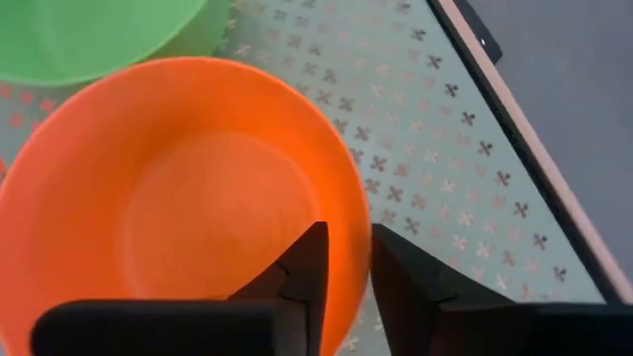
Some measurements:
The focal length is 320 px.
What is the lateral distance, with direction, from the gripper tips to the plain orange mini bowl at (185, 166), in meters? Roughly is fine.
0.07 meters to the left
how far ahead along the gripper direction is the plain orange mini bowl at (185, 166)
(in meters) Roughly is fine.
0.04 meters
